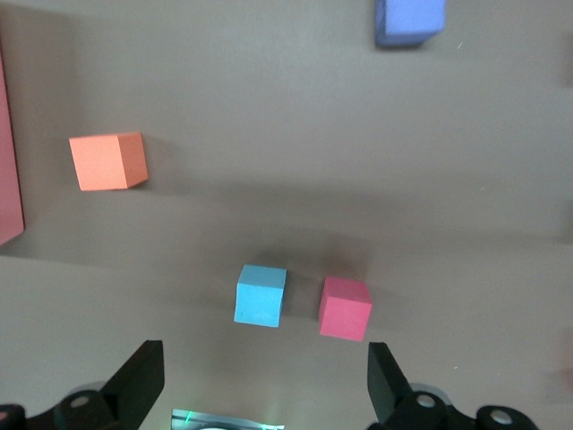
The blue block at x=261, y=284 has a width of 6 cm.
